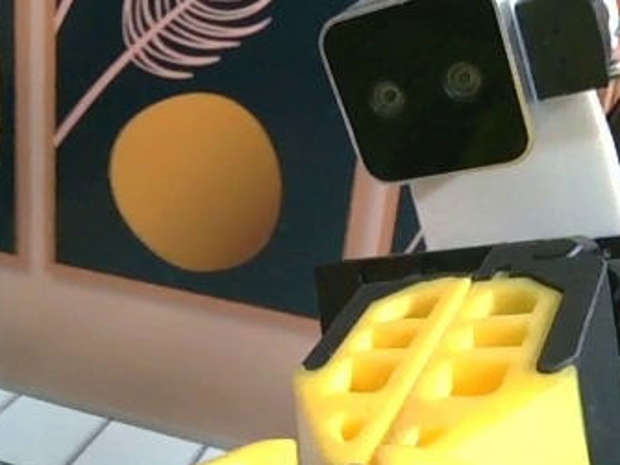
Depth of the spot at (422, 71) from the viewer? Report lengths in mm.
About 161 mm.
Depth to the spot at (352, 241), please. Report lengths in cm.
About 69.6 cm.
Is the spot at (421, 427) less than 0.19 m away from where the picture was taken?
Yes.
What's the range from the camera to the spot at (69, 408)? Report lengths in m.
About 0.730 m.
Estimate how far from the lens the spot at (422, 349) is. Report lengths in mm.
About 128 mm.
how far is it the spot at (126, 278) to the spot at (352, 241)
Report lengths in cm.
About 24.6 cm.
